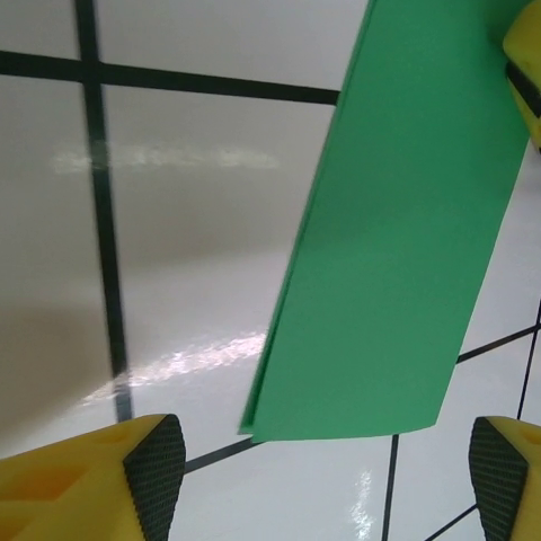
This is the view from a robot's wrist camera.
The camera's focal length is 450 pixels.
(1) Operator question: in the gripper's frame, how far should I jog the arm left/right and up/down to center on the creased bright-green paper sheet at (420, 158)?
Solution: 31 mm to the right, then 41 mm up.
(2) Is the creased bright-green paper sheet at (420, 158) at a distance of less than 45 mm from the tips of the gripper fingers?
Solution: No.
